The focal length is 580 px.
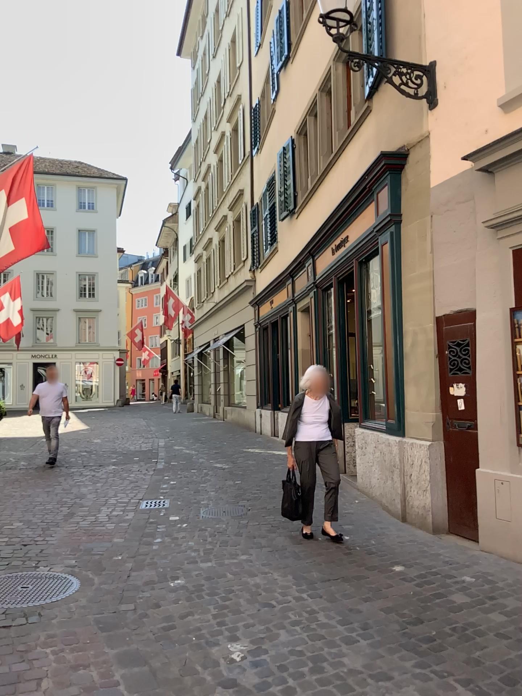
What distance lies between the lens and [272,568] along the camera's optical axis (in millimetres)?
4230

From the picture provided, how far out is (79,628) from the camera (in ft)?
10.8

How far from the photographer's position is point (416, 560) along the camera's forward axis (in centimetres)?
427

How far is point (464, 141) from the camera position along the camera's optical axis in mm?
4758

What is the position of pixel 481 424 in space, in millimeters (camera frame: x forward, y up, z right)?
(4508, -608, 1705)

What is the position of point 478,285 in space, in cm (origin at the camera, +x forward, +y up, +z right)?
(458, 48, 171)

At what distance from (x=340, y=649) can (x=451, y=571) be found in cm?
137

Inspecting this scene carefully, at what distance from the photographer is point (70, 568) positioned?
4.30 m

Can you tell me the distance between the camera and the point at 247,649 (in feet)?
9.92

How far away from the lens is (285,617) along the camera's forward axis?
3.40 meters

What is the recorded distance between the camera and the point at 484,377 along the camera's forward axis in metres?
4.49

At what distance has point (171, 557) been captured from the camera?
4539 millimetres

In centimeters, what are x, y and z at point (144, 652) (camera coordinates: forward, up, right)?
(304, -161, -62)

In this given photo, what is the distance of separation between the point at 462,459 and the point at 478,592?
1.31m
